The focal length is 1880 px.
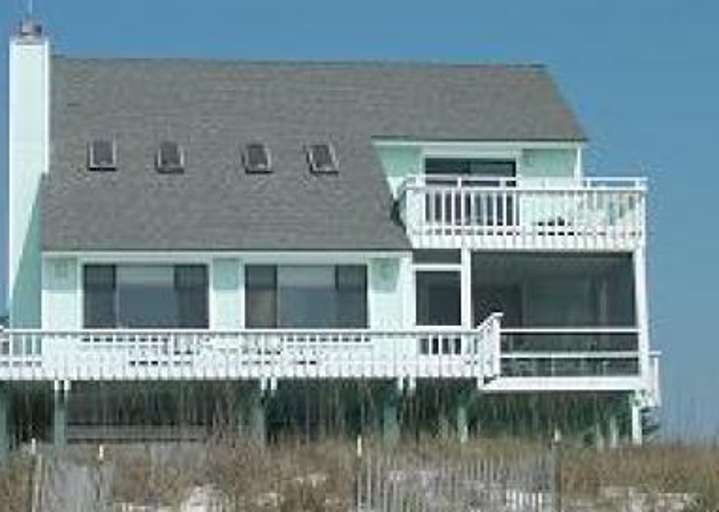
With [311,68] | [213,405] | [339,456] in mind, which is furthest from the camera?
[311,68]

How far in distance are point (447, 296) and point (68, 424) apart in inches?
335

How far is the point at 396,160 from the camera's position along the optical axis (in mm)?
41755

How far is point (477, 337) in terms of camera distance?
117 ft

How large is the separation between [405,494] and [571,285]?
19.6m

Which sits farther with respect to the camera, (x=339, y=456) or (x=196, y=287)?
(x=196, y=287)

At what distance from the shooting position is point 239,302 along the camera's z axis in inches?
1452

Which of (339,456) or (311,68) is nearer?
(339,456)

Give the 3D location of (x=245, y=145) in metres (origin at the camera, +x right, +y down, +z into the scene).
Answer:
(-2.45, -2.37, 40.61)

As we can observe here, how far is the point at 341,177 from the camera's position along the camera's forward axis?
39.9 meters

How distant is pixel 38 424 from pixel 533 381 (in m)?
9.62

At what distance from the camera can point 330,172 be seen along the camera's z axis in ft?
131

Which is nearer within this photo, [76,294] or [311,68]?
[76,294]

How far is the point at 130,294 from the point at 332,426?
186 inches

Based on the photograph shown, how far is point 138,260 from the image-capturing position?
36.7m

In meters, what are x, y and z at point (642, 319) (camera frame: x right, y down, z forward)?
(5.67, 1.26, 37.74)

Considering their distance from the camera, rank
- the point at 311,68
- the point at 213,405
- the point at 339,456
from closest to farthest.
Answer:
the point at 339,456 < the point at 213,405 < the point at 311,68

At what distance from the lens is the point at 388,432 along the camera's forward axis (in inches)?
1375

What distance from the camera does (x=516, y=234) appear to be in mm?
37903

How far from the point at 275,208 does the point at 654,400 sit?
855 cm

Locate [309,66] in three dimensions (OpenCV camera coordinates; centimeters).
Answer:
(-118, -448, 4468)

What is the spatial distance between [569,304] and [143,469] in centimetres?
1735

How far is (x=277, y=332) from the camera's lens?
1373 inches
